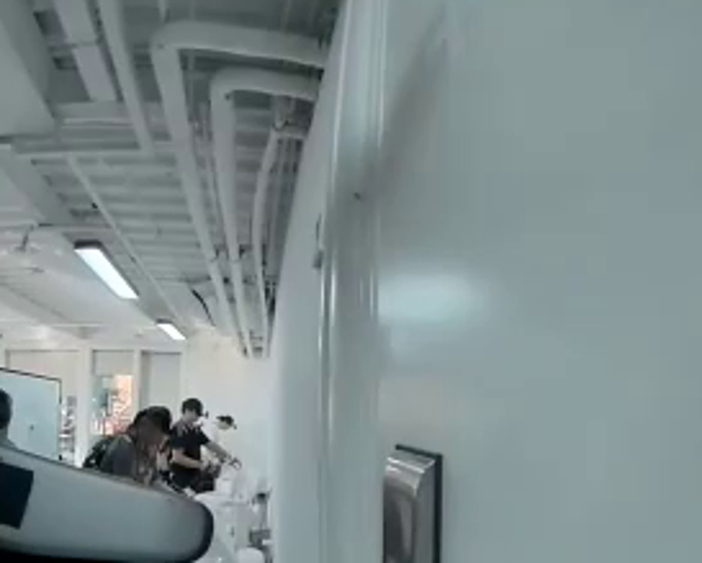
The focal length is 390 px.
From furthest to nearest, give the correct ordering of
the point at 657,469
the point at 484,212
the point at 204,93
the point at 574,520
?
the point at 204,93
the point at 484,212
the point at 574,520
the point at 657,469

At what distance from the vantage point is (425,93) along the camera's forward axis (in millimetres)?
290

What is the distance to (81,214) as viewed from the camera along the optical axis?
2625 millimetres

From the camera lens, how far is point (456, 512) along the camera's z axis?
0.523ft

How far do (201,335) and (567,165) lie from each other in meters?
4.698

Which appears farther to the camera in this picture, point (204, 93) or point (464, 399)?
point (204, 93)

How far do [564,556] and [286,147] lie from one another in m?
1.714

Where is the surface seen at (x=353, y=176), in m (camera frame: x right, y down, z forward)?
(0.002, -0.114, 0.438)

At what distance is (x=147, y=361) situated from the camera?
14.714 ft

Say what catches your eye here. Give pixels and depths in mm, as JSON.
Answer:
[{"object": "plate", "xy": [415, 515], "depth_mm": 190}]

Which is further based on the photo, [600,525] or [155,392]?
[155,392]

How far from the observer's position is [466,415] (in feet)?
0.552

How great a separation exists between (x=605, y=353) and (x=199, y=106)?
1673 mm

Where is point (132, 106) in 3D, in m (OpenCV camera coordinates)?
(-0.818, -0.698, 1.448)

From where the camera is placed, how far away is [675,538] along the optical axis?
58mm

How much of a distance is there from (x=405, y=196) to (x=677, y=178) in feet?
0.746

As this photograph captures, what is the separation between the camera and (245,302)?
11.092 feet

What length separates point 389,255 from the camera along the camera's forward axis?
1.065ft
